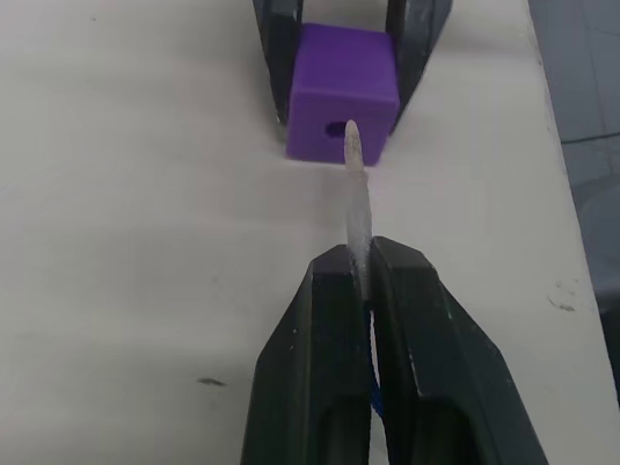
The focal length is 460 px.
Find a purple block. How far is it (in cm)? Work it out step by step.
Location: (345, 65)
Edges: (291, 89), (399, 103)
Apparent size = √((399 - 291)² + (103 - 89)²) = 109 px
Physical size ≈ 2.9 cm
Distance from the camera = focal length × physical size / apparent size = 460 × 2.9 / 109 = 12.2 cm
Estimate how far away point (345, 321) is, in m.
0.067
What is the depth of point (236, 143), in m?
0.139
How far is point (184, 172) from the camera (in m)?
0.132
